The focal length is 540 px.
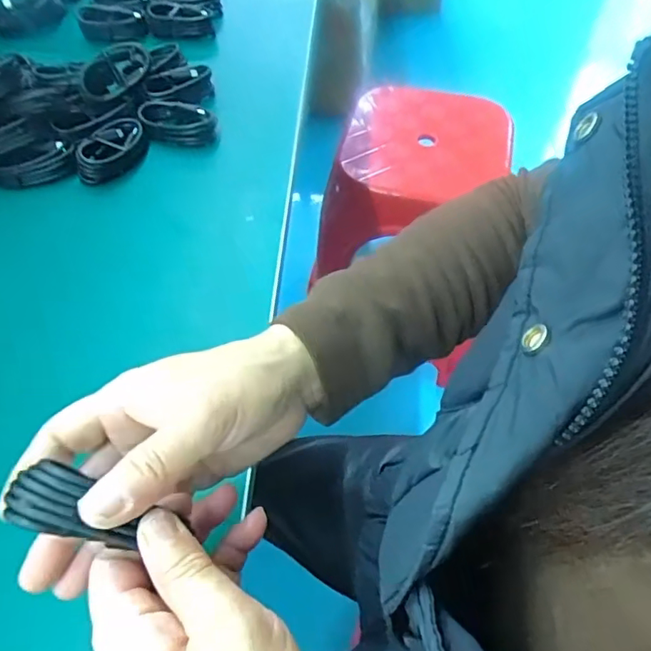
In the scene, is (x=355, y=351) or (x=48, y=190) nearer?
(x=355, y=351)

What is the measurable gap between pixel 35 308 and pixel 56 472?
1.038 feet

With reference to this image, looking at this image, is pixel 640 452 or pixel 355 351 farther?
pixel 355 351

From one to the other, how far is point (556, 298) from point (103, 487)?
0.180 metres

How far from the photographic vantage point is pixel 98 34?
585mm

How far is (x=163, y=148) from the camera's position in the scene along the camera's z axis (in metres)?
0.499

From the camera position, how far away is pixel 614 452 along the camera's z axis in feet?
0.579

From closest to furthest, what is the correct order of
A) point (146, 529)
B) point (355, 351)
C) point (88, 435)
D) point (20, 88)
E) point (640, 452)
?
point (640, 452), point (146, 529), point (88, 435), point (355, 351), point (20, 88)

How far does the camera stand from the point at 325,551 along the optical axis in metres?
0.564

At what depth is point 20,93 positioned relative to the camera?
1.473 ft

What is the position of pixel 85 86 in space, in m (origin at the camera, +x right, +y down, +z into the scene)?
(-0.217, -0.216, 0.489)

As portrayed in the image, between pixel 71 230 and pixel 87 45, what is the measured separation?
24.8cm

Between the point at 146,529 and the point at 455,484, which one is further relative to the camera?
the point at 146,529

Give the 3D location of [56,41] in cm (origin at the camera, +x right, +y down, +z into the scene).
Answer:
(-29.1, -30.7, 58.6)

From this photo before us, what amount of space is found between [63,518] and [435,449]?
152mm

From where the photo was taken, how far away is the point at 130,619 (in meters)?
0.194

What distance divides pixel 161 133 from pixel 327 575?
0.465 m

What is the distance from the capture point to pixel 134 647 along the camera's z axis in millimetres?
186

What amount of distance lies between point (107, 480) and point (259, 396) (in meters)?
0.068

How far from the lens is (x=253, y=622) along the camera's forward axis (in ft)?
0.616

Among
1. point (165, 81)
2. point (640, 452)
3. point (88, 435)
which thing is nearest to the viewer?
point (640, 452)

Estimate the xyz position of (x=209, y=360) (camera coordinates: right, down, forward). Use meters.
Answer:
(-0.054, 0.016, 0.251)

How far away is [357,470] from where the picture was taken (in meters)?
0.527
